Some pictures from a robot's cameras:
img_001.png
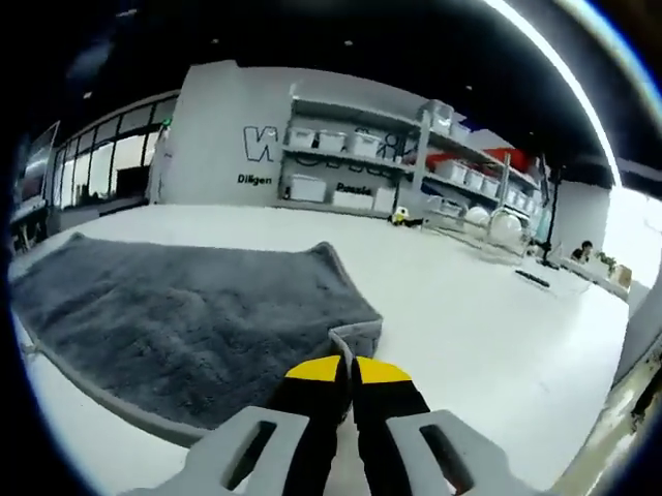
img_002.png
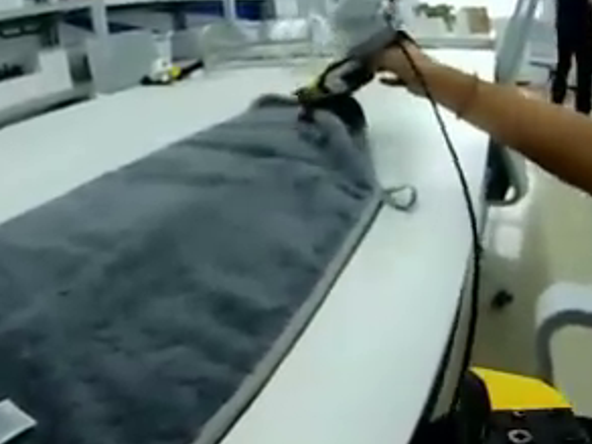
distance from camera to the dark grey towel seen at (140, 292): 26.3 centimeters.
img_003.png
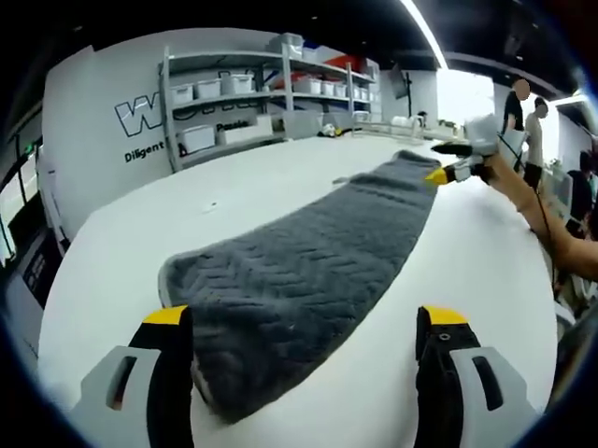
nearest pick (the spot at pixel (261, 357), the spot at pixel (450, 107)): The spot at pixel (261, 357).
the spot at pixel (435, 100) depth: 385.9 centimeters.
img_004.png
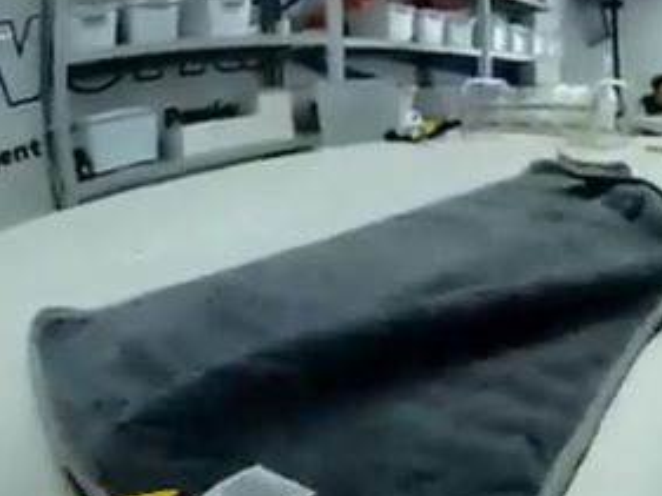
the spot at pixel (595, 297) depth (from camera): 25.1 centimeters.
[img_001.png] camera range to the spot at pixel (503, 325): 21.5 centimeters.
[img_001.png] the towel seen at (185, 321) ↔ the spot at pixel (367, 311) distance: 17.5 centimeters.
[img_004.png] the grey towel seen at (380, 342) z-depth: 22.6 centimeters.
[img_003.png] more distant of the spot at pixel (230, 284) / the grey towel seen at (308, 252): The grey towel seen at (308, 252).
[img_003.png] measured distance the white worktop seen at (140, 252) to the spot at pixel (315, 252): 28.0 centimeters.
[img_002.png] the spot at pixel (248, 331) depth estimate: 22.7 centimeters.
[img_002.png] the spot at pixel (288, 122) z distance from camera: 63.6 centimeters.
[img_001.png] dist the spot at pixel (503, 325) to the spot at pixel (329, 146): 229.3 centimeters.
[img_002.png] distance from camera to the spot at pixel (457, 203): 35.9 centimeters.
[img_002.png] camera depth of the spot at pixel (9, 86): 202.0 centimeters.
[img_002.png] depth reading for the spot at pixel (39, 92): 222.7 centimeters.
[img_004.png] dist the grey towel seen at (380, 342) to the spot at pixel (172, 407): 10.0 centimeters.
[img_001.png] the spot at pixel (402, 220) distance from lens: 100.6 centimeters.
